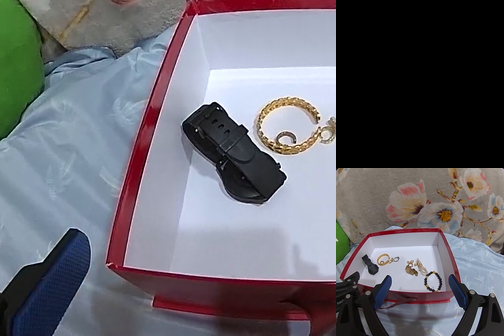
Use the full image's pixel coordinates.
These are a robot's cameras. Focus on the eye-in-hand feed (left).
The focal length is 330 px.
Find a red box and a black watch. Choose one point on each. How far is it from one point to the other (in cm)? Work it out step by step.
Red box: pixel (143, 160), depth ~ 19.2 cm
Black watch: pixel (234, 160), depth ~ 23.5 cm
Difference in the image plane ~ 5.6 cm
Depth difference = 23.5 - 19.2 = 4.3 cm
Distance = sqrt(difference in the image plane**2 + depth difference**2) = sqrt(5.6**2 + 4.3**2) = 7.1 cm
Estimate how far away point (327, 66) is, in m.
0.325
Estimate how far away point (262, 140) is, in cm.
27.9
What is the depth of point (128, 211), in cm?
16.7
